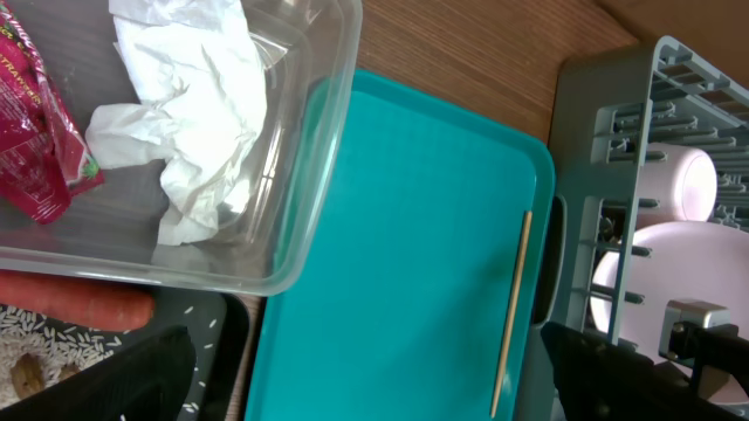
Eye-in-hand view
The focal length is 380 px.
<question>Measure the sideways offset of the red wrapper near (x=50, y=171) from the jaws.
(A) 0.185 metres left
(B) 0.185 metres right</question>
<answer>A</answer>
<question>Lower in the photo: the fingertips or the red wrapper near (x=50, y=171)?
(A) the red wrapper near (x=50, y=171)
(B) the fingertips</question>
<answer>B</answer>
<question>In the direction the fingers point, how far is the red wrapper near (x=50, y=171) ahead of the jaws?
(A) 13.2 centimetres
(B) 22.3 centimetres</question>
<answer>A</answer>
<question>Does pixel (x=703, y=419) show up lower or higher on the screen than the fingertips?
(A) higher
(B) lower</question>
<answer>B</answer>
